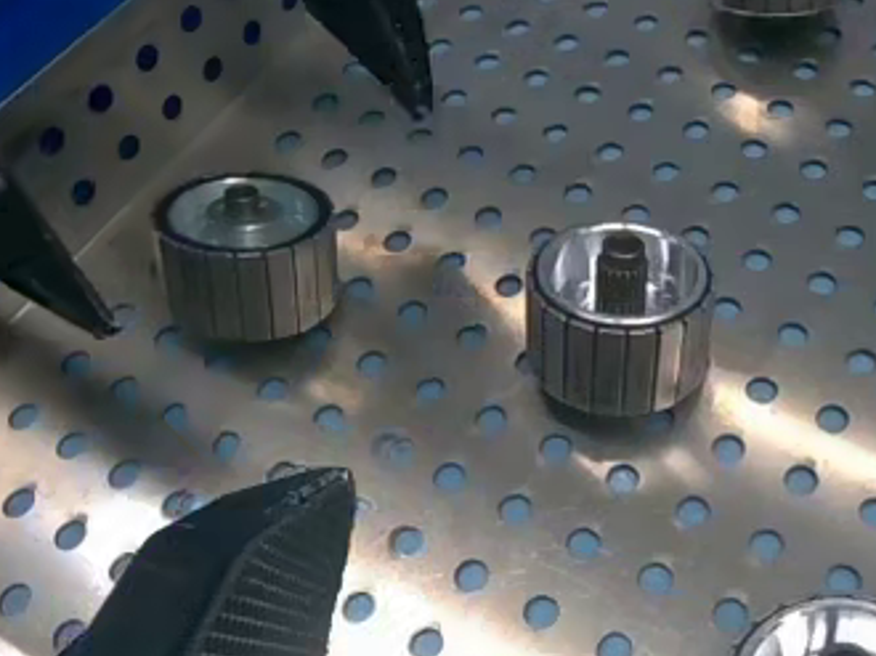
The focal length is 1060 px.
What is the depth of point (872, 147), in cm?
27.3
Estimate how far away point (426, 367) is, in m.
0.241
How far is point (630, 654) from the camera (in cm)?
20.2
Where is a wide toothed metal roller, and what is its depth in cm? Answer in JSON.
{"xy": [245, 237], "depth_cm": 22.7}
